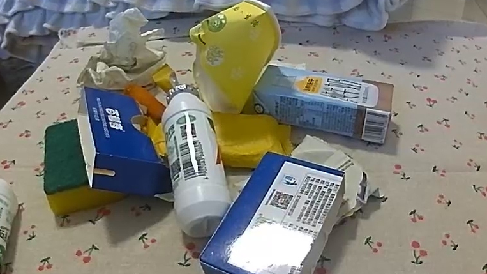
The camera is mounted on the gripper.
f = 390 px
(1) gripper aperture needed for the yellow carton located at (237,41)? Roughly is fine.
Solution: Approx. 8 cm.
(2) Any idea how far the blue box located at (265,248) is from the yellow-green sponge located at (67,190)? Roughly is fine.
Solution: Approx. 14 cm.
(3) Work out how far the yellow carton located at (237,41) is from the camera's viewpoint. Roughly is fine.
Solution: Approx. 28 cm.
